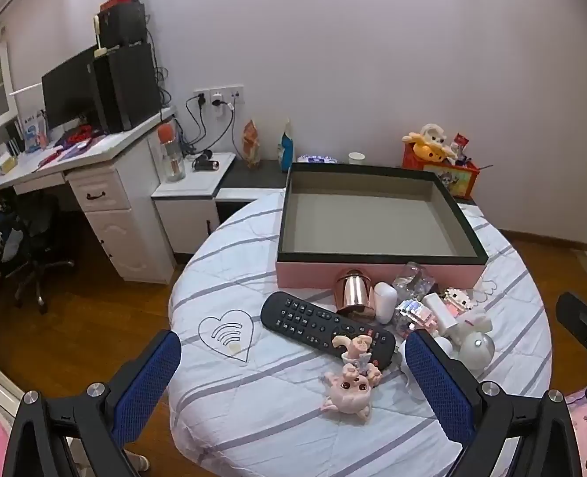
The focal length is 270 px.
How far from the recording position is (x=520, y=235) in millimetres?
1452

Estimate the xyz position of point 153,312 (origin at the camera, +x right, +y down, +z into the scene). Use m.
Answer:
(-0.664, 0.342, 1.127)

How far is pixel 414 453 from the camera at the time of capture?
0.576 feet

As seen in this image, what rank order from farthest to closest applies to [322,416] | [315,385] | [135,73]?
[135,73], [315,385], [322,416]

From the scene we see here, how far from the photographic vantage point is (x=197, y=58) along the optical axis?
1.002 meters

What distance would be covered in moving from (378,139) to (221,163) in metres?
0.763

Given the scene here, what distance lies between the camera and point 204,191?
3.446ft

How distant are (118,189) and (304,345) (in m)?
0.941

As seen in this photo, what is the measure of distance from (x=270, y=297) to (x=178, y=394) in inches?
6.16

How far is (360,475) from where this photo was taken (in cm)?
16.7

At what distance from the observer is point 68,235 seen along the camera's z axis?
155.6cm

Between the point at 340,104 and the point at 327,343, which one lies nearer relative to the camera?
the point at 327,343

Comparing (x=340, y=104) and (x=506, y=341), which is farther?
(x=340, y=104)

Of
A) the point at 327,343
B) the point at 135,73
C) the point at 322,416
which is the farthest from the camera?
the point at 135,73

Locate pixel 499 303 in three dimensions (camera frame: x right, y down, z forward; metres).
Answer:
(0.300, 0.090, 0.300)

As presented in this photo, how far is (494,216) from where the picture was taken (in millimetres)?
1404

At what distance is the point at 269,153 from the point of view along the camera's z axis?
131.4cm

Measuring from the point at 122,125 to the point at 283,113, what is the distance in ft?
2.380

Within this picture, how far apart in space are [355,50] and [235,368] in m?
1.228

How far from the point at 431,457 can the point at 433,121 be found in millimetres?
1344

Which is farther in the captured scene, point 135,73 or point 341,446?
point 135,73

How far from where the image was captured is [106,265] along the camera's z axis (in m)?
1.345

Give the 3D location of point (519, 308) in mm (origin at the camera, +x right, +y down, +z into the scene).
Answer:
(337, 99, 289)
